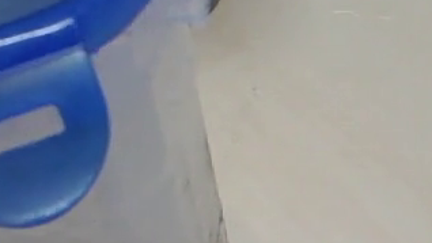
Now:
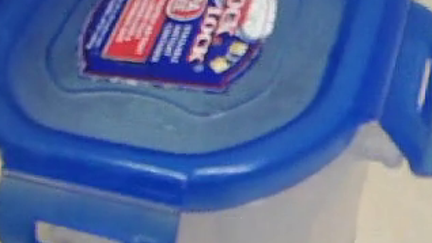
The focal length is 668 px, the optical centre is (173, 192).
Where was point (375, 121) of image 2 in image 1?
moved
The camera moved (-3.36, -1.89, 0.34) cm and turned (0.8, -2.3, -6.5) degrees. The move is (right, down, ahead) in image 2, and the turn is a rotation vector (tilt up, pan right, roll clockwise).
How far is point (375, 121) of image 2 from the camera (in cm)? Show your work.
In image 1: it moved, so can't triangulate
Estimated depth: about 11.0 cm
